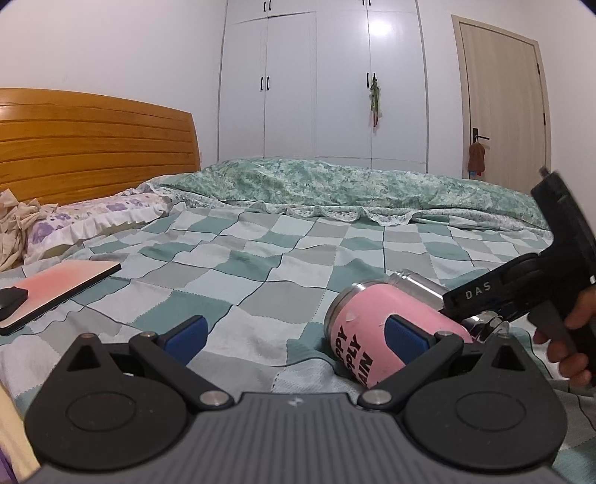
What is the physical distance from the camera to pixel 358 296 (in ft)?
0.712

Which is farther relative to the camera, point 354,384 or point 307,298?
point 307,298

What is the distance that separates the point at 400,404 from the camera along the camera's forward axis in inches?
2.33

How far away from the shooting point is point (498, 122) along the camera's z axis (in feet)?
5.253

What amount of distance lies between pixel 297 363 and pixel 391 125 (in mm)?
2028

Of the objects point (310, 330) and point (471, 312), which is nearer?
point (471, 312)

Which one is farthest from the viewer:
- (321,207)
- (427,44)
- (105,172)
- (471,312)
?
(427,44)

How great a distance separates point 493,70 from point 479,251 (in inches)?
80.92

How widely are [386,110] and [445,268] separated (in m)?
1.767

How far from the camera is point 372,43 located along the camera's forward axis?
5.486ft

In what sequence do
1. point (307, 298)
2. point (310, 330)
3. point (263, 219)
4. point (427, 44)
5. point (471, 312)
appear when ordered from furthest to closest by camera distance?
point (427, 44) → point (263, 219) → point (307, 298) → point (310, 330) → point (471, 312)

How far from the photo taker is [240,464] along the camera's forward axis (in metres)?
0.040

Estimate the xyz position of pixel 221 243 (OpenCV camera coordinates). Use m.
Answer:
(-0.167, -0.011, 0.590)

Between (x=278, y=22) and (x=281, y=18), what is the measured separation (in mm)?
52

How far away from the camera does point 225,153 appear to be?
219.1 centimetres

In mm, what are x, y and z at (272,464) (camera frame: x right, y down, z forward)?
(-5, 40, 40)

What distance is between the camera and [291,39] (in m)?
1.797

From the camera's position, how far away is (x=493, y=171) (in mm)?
1719

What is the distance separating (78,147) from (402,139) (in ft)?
6.557

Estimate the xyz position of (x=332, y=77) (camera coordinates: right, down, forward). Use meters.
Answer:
(0.256, -1.298, 1.830)

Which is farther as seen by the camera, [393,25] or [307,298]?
[393,25]

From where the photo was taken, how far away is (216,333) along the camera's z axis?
27.1 centimetres

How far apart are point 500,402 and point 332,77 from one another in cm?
223.9
